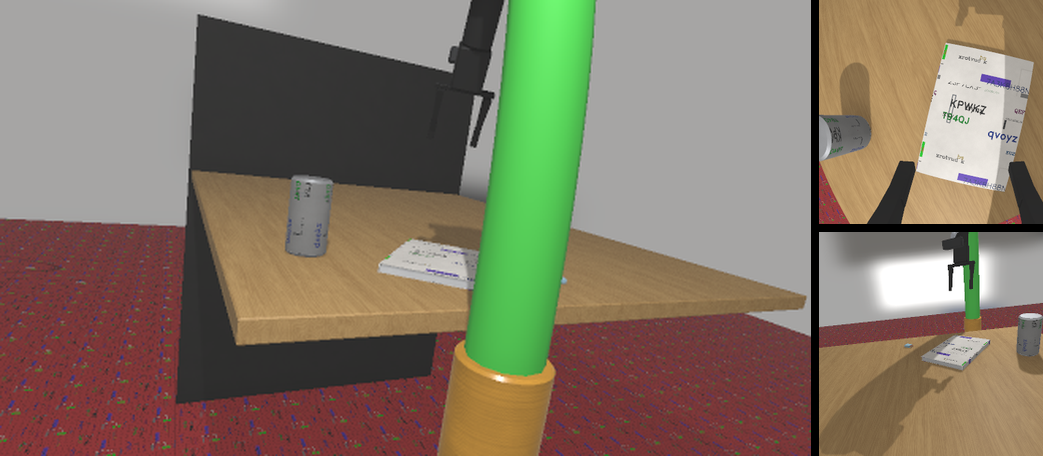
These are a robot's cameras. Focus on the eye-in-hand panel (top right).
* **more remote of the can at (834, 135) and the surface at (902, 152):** the surface at (902, 152)
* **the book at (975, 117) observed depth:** 0.305 meters
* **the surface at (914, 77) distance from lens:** 0.342 meters
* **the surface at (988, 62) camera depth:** 0.301 meters
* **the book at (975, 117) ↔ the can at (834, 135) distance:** 0.213 meters
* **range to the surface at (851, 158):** 0.368 meters
